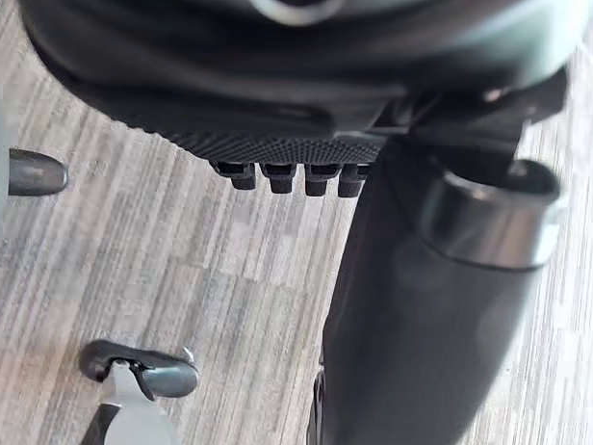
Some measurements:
Distance of pixel 340,406 from the lens? Roughly is fine. -> roughly 6cm
70cm: is pixel 504,434 farther than that from the camera? -> yes
Pick the farther one: pixel 549,357 or pixel 190,342. -> pixel 549,357
Give me the depth of pixel 277,381. Roughly is fine. -> roughly 64cm
How much is the distance from pixel 340,406 to pixel 135,151? Roughly is fine. -> roughly 63cm
